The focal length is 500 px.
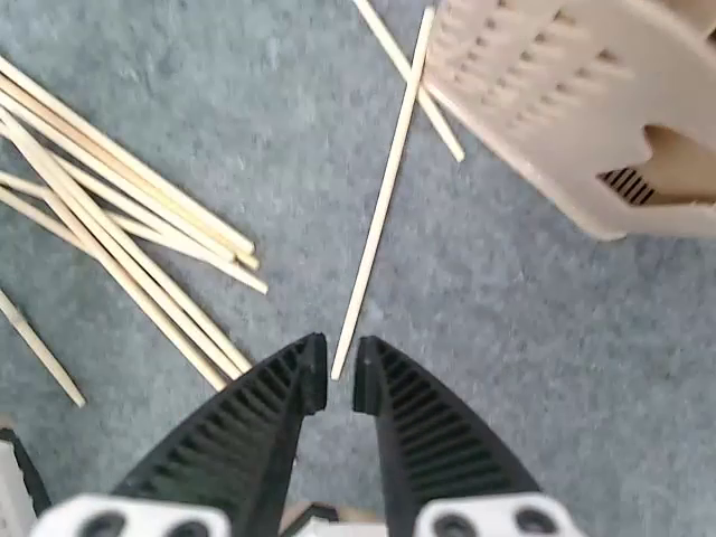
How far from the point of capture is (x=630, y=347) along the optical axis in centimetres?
27.0

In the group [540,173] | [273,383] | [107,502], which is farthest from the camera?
[540,173]

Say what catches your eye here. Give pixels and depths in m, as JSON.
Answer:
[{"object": "basket wall", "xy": [559, 91], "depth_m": 0.170}]

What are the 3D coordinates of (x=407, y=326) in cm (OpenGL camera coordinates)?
(2.0, -3.0, -26.9)

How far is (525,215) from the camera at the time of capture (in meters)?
0.27

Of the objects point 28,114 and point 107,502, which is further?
point 28,114

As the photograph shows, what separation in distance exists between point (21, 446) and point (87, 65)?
205 mm

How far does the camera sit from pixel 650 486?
0.28 meters

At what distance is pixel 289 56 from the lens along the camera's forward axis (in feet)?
0.85

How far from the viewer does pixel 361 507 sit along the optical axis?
0.28 metres

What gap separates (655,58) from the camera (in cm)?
12.4

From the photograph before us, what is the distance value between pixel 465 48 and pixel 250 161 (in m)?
0.12

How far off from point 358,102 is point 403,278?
9.4 centimetres

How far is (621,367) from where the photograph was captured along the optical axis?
0.27 m

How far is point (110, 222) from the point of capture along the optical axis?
10.22 inches

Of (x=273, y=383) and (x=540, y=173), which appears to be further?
(x=540, y=173)

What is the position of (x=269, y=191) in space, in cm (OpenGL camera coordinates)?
(-5.3, 4.0, -26.3)

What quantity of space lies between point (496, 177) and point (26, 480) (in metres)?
0.30
